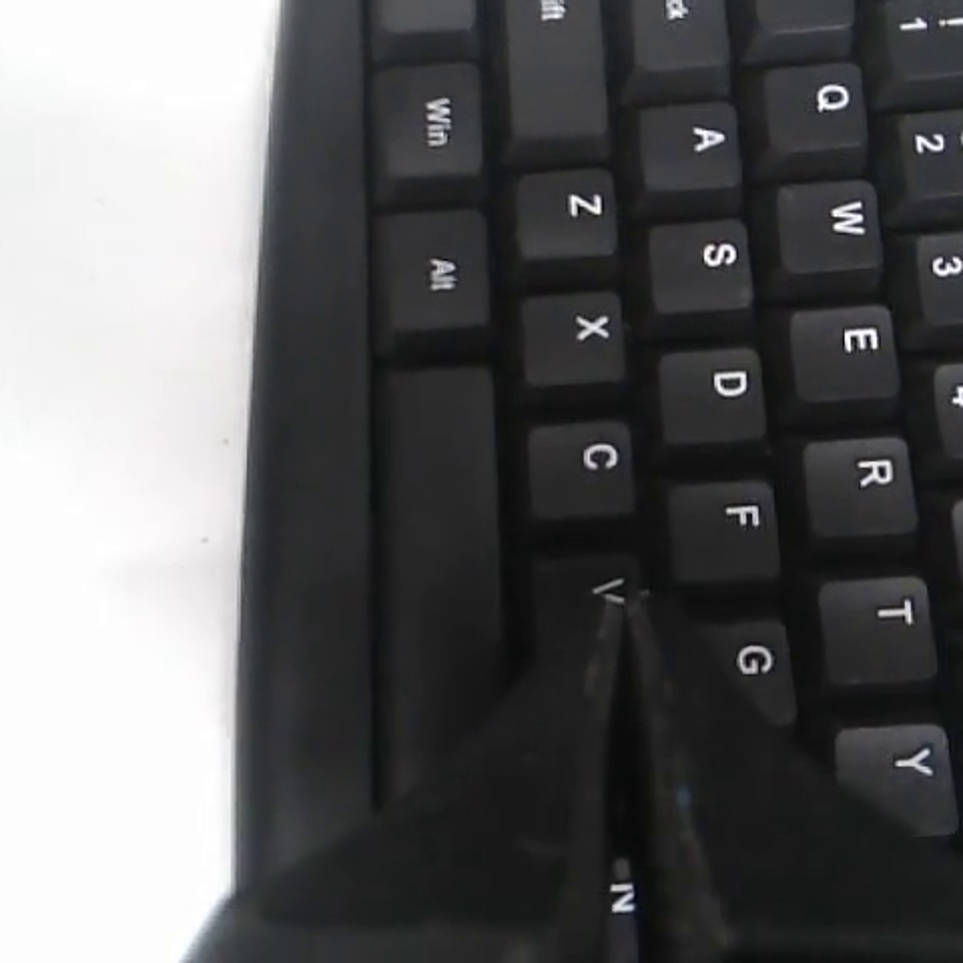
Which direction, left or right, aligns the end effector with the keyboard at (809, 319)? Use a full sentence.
To reach the keyboard at (809, 319), the hand has to go right.
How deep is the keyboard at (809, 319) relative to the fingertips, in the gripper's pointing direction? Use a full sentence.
Along the gripper's pointing direction, the keyboard at (809, 319) lies ahead of the fingertips by 0.035 m.
